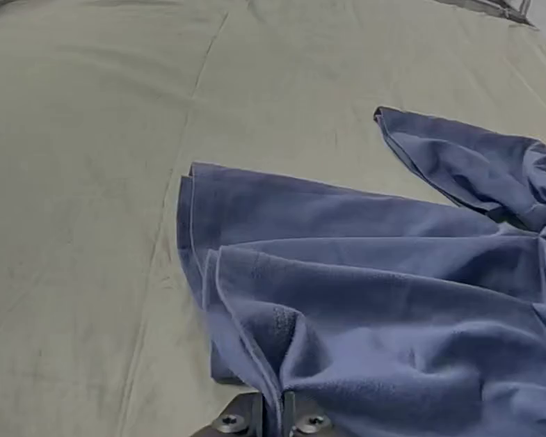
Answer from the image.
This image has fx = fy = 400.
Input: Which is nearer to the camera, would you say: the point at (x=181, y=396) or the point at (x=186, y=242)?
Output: The point at (x=181, y=396)
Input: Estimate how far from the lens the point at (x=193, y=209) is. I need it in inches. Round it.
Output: About 10 inches
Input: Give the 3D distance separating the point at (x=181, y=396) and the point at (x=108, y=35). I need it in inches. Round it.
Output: About 19 inches
